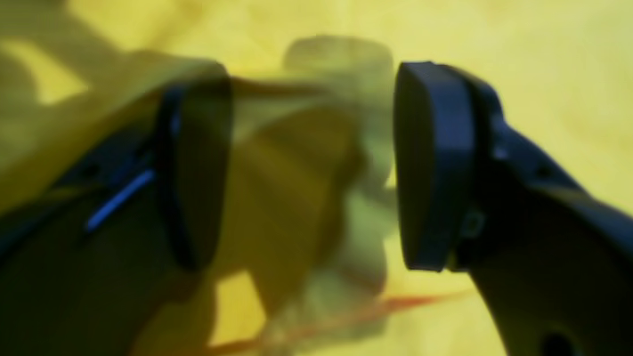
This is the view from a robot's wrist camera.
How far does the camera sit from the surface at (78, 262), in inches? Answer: Around 2.9 inches.
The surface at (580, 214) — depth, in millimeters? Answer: Around 67 millimeters.
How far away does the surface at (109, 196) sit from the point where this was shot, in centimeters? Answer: Around 7.8 centimeters.
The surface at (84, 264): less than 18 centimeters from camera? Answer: Yep.
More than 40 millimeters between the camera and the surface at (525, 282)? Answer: Yep.
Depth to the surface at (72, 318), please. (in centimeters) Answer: Around 7.4 centimeters.
